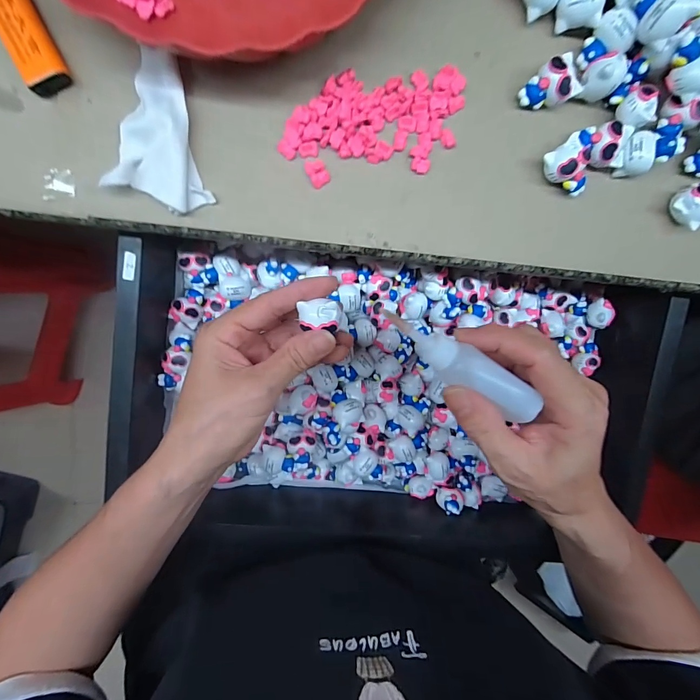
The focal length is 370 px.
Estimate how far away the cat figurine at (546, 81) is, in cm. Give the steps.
Endpoints: (517, 103), (582, 85)
Real span ≈ 4.2 cm
Apparent span = √((582 - 517)² + (103 - 85)²) = 67 px
Distance from the camera = focal length × real span / apparent span = 370 × 4.2 / 67 = 23.2 cm
